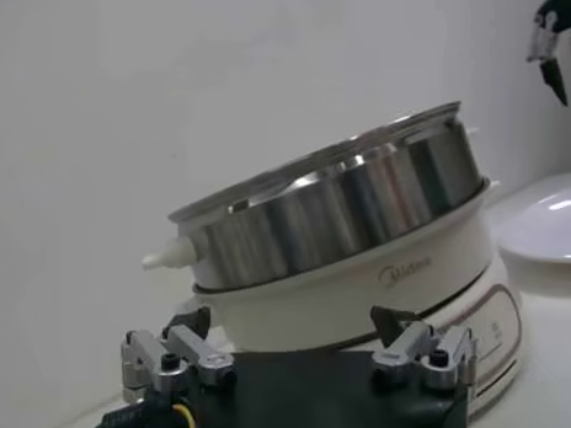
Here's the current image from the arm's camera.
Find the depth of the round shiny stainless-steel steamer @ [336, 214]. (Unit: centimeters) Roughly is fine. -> The depth is 27 centimeters.
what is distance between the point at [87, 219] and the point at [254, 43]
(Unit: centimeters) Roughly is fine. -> About 41 centimeters apart.
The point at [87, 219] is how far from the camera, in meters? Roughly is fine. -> About 0.62 meters.
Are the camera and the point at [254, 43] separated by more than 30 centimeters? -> yes
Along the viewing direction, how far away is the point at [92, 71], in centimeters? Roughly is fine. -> 62 centimeters from the camera.
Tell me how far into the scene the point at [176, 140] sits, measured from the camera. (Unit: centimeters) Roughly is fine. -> 67 centimeters, roughly.
